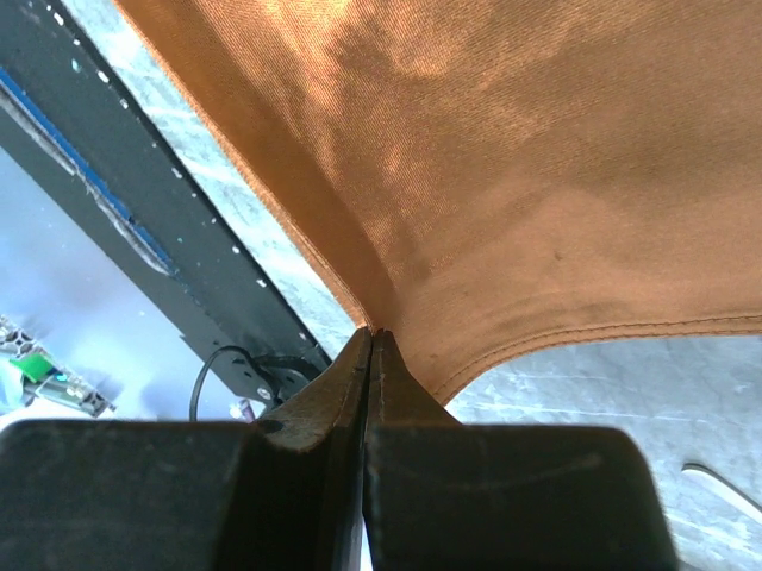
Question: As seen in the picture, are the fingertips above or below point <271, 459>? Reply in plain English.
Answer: In the picture, the fingertips are above point <271, 459>.

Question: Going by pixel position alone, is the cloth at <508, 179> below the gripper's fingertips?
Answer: No.

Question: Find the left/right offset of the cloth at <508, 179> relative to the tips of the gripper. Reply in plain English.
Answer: 3.8cm to the right to line up with the cloth at <508, 179>.

